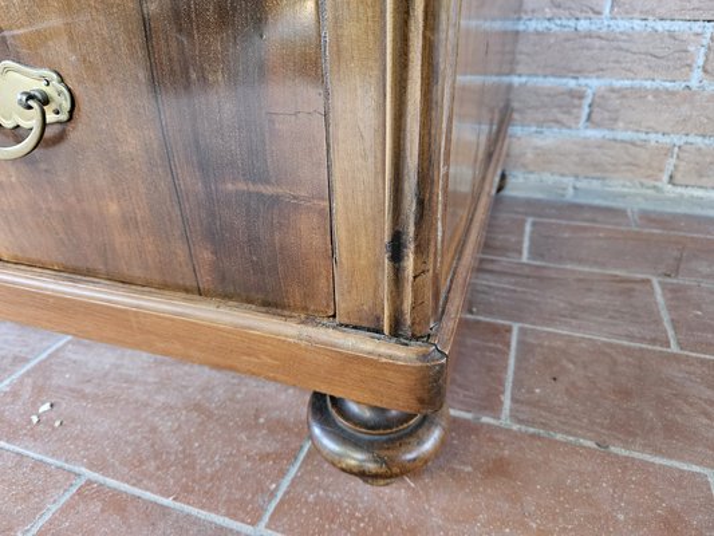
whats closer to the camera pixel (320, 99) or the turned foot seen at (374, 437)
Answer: Measured from the camera, the closer of pixel (320, 99) and the turned foot seen at (374, 437) is pixel (320, 99).
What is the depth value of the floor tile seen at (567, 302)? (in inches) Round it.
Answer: From the lens, the floor tile seen at (567, 302) is about 29in away.
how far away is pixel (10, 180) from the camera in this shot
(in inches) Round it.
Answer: In camera coordinates, pixel (10, 180) has a depth of 19in.
